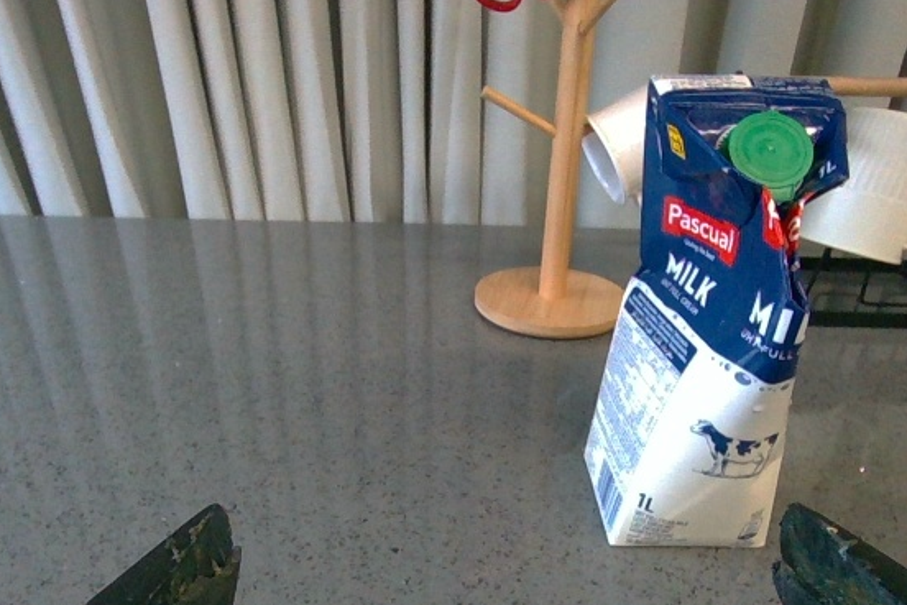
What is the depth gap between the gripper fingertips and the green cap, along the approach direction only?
6.4 in
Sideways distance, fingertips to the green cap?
4.3 in right
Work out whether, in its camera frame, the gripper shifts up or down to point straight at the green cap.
Up
